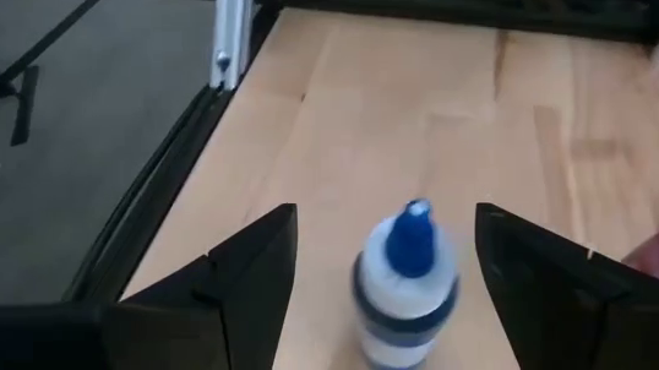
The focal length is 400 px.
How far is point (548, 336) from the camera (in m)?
0.07
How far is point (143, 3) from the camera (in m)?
1.85
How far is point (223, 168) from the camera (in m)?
0.25
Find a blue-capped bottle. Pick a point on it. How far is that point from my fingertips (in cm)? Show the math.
Where the fingertips would meet: pixel (391, 218), depth ≈ 10.9 cm
Blue-capped bottle: pixel (404, 273), depth ≈ 10.5 cm
Forward = object depth − fingertip depth = 10.5 − 10.9 = -0.4 cm
Right of the fingertips ≈ 0.3 cm
Down from the fingertips ≈ 1.4 cm
Total distance = √(forward² + right² + down²) = √((-0.4)² + 0.3² + 1.4²) = 1.5 cm
